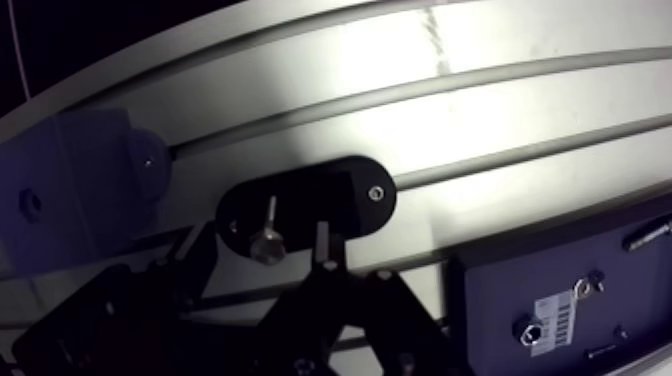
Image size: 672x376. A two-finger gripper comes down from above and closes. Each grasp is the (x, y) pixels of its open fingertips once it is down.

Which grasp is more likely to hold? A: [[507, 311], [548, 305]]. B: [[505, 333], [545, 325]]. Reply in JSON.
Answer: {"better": "B", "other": "slips"}

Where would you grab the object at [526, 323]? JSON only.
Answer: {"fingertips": [[504, 347], [547, 309]]}

